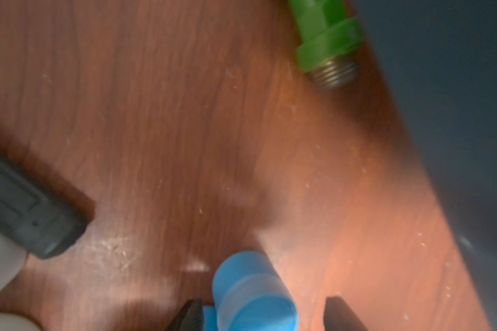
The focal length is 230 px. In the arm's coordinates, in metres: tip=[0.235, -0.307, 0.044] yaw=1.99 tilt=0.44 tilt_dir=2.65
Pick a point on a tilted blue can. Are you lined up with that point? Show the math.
Tilted blue can: at (254, 315)
Spot straight below the gripper: (266, 306)
Gap right in the picture ≈ -0.004 m
Gap up in the picture ≈ -0.002 m
Picture right, in the arm's axes = (cos(yaw), sin(yaw)) = (cos(1.99), sin(1.99)) = (-0.407, 0.913)
Picture up, in the arm's axes = (-sin(yaw), cos(yaw)) = (-0.913, -0.407)
Move = gap right × picture right + gap up × picture up = -0.004 × (-0.407, 0.913) + (-0.002) × (-0.913, -0.407) = (0.003, -0.003) m
Target = tip + move = (0.235, -0.307) + (0.003, -0.003) = (0.238, -0.310) m
Distance to move = √(0.003² + (-0.003)²) = 0.004 m
Lined up (within 0.02 m)? 0.004 < 0.02, so yes
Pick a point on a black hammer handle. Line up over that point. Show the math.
Black hammer handle: at (4, 197)
Spot straight below the gripper: (266, 306)
Gap right in the picture ≈ -0.085 m
Gap up in the picture ≈ 0.045 m
Picture right, in the arm's axes = (cos(yaw), sin(yaw)) = (cos(1.99), sin(1.99)) = (-0.407, 0.913)
Picture up, in the arm's axes = (-sin(yaw), cos(yaw)) = (-0.913, -0.407)
Move = gap right × picture right + gap up × picture up = -0.085 × (-0.407, 0.913) + 0.045 × (-0.913, -0.407) = (-0.006, -0.096) m
Target = tip + move = (0.235, -0.307) + (-0.006, -0.096) = (0.229, -0.403) m
Distance to move = √((-0.006)² + (-0.096)²) = 0.096 m
Lined up before the move (within 0.02 m)? 0.096 ≥ 0.02, so no
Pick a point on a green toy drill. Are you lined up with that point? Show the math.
Green toy drill: at (323, 26)
Spot straight below the gripper: (266, 306)
Gap right in the picture ≈ 0.025 m
Gap up in the picture ≈ 0.101 m
Picture right, in the arm's axes = (cos(yaw), sin(yaw)) = (cos(1.99), sin(1.99)) = (-0.407, 0.913)
Picture up, in the arm's axes = (-sin(yaw), cos(yaw)) = (-0.913, -0.407)
Move = gap right × picture right + gap up × picture up = 0.025 × (-0.407, 0.913) + 0.101 × (-0.913, -0.407) = (-0.102, -0.018) m
Target = tip + move = (0.235, -0.307) + (-0.102, -0.018) = (0.133, -0.325) m
Distance to move = √((-0.102)² + (-0.018)²) = 0.104 m
Lined up (within 0.02 m)? 0.104 ≥ 0.02, so no
